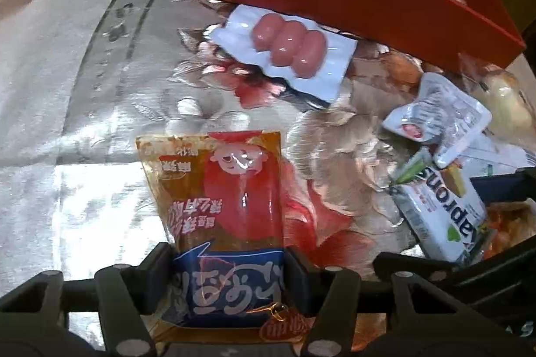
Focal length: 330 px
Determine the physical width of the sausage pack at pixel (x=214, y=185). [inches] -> ~2.0 inches
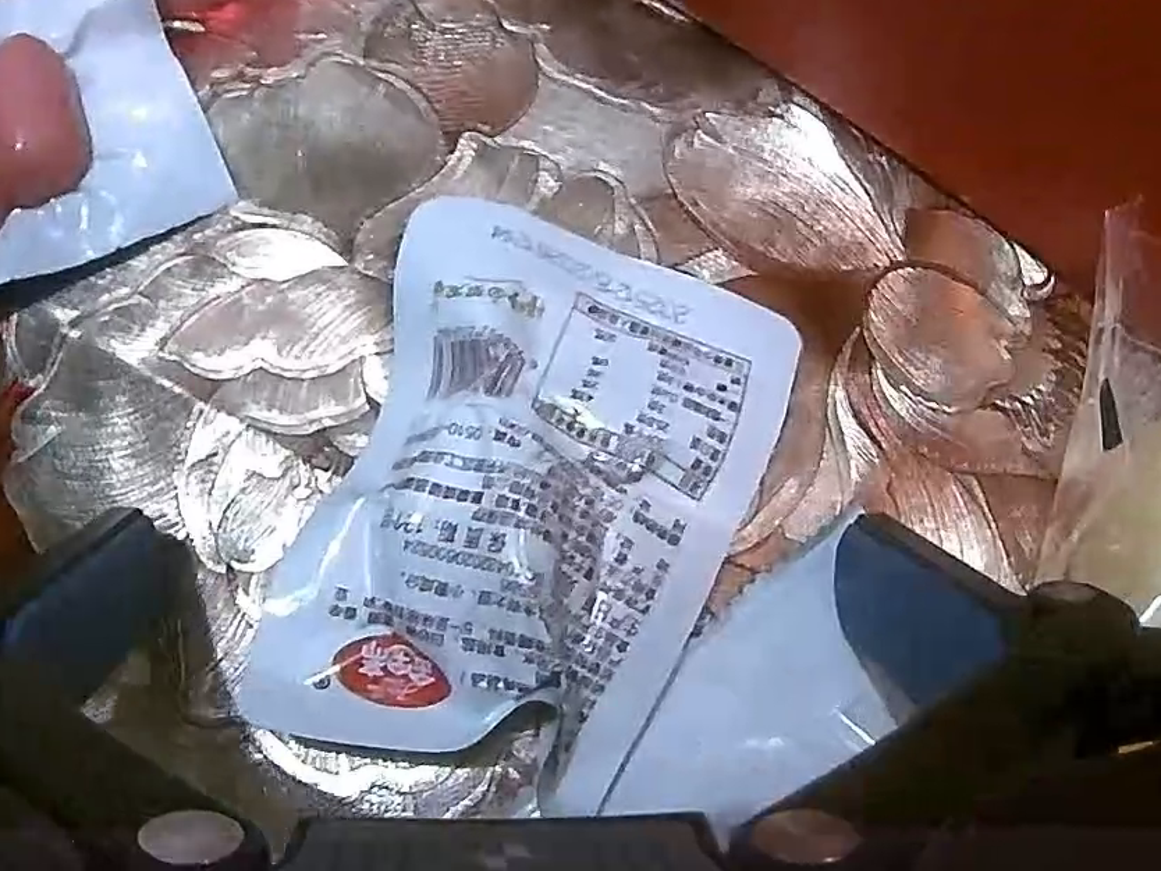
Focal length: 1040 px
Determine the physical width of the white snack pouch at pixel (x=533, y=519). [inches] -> ~2.2 inches
